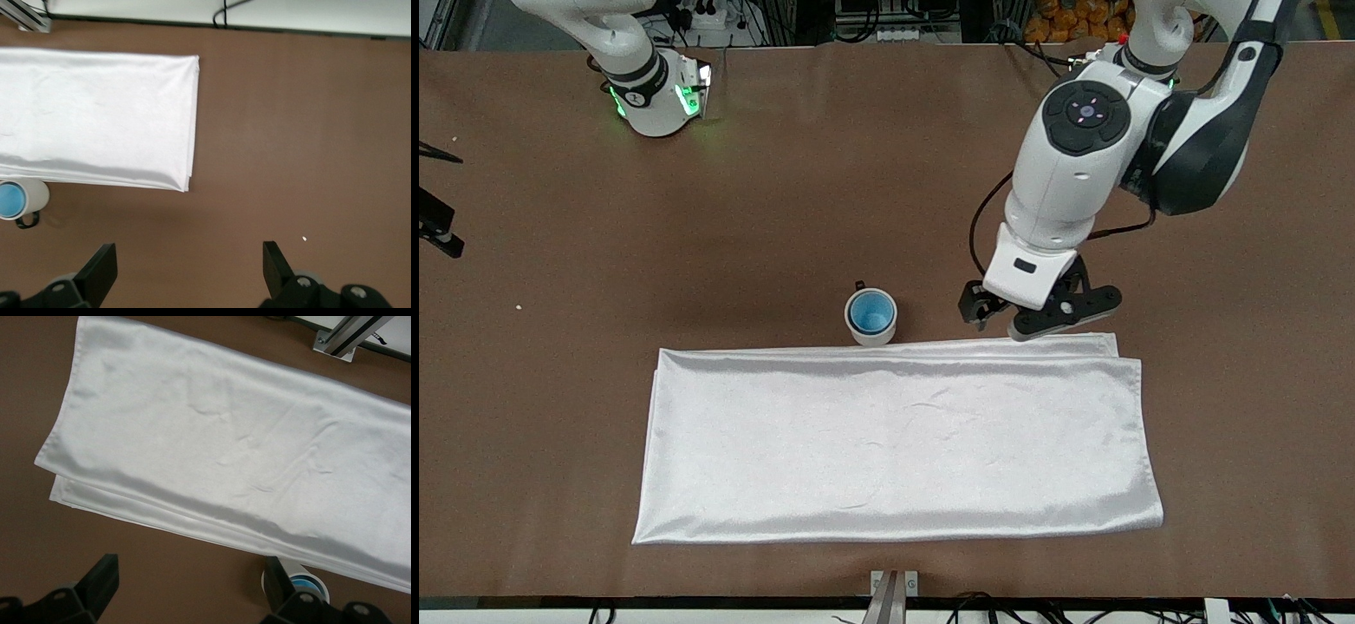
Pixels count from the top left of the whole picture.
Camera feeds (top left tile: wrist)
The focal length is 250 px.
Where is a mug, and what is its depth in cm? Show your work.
Location: (38, 192)
Edge pixels: (25, 178), (25, 214)
Apparent span = 214 − 178 = 36 px
Real span ≈ 9.0 cm
Distance = focal length × real span / apparent span = 250 × 9.0 / 36 = 62.5 cm
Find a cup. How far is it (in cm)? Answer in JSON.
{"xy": [9, 199], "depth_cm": 59.0}
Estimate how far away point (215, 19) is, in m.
0.65
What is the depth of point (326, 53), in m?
0.64
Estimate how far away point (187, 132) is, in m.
0.64
